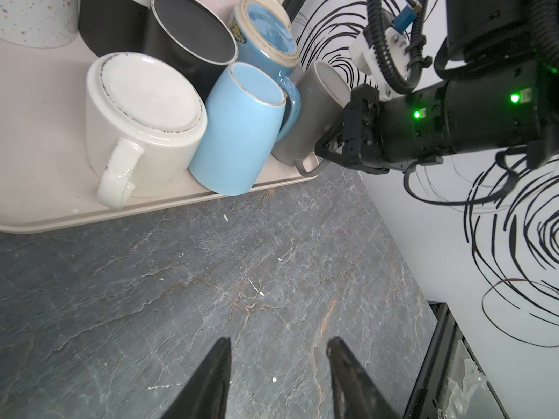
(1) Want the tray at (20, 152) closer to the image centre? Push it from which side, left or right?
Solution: left
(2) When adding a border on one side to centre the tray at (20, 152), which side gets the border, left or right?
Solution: left
